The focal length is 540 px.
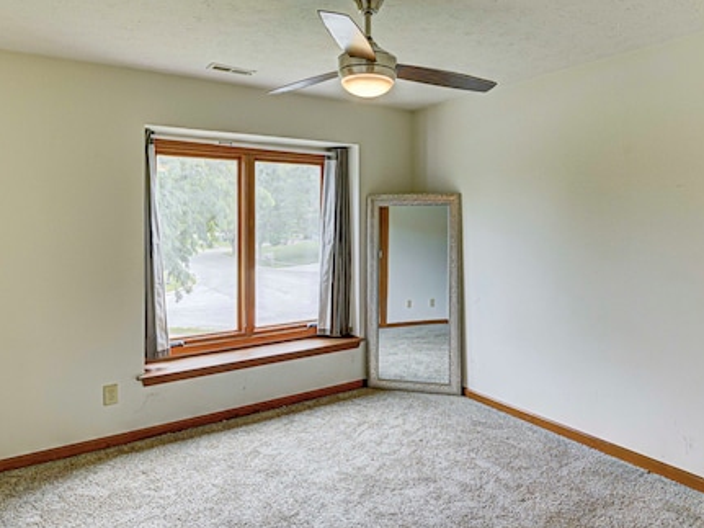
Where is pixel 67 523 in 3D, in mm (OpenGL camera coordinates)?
(-1324, -1213, -2602)

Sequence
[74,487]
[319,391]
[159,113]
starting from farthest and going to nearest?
[319,391] → [159,113] → [74,487]

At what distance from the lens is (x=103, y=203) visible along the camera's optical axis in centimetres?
342

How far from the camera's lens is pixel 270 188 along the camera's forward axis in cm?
441

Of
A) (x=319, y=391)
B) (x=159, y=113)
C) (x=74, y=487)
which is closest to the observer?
(x=74, y=487)

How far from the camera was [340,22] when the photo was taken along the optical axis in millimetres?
1913

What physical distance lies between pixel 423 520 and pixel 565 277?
1786 mm

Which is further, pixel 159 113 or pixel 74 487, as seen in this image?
pixel 159 113

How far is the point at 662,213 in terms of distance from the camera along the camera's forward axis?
2.90 meters

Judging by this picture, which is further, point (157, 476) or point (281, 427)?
point (281, 427)

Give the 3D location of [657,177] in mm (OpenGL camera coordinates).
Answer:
(1709, 485, -2920)

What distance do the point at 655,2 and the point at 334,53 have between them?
168cm

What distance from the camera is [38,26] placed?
2.72 meters

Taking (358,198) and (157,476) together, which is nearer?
(157,476)

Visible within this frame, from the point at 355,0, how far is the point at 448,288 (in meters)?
2.56

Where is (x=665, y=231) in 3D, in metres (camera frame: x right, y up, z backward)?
(1.73, 0.18, -2.89)

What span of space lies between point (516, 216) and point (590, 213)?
59 centimetres

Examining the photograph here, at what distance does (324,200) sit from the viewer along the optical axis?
4.59 meters

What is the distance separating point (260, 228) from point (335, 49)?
1.73 meters

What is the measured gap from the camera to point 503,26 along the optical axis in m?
2.66

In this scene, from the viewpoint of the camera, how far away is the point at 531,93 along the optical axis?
3.63 meters

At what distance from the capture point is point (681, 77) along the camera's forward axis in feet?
9.08

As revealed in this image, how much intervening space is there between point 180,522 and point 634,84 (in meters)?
3.33
